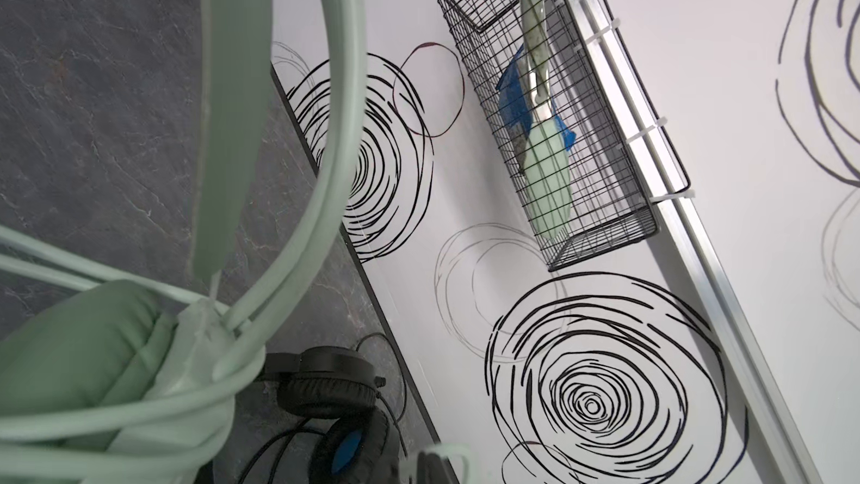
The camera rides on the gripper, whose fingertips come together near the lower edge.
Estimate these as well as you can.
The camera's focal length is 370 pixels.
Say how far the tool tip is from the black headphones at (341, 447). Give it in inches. 13.3 inches
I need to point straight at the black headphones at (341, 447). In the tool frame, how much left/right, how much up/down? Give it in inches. 2.6 inches left, 10.1 inches down
